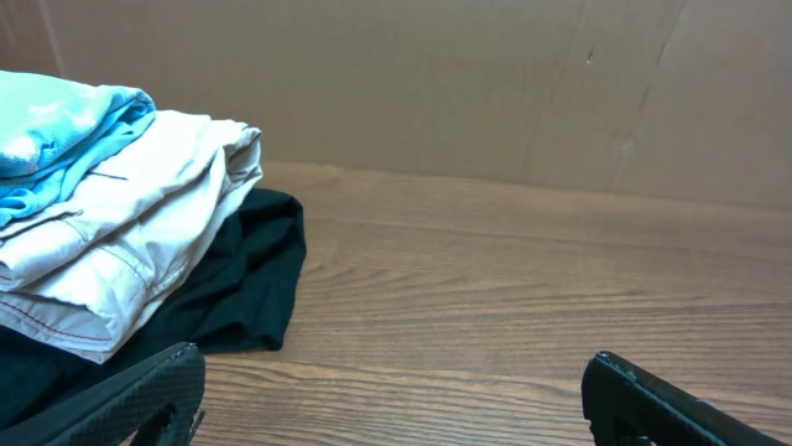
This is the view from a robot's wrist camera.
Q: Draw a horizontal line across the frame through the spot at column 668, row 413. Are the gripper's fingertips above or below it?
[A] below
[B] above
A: [B]
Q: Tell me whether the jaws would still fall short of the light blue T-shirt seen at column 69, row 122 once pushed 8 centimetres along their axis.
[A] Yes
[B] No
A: [A]
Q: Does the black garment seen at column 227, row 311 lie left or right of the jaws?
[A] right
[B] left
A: [B]
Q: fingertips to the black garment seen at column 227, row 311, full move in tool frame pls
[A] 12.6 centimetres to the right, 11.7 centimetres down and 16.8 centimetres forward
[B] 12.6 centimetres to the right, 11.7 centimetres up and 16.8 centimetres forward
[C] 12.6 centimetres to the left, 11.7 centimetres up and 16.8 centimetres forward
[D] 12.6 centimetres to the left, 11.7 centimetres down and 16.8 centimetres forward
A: [D]
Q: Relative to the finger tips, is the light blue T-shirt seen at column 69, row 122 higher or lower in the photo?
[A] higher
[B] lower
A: [A]
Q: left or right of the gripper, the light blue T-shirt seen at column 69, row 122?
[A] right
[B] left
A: [B]
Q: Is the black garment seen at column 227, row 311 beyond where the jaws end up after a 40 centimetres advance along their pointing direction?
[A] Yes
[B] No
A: [B]
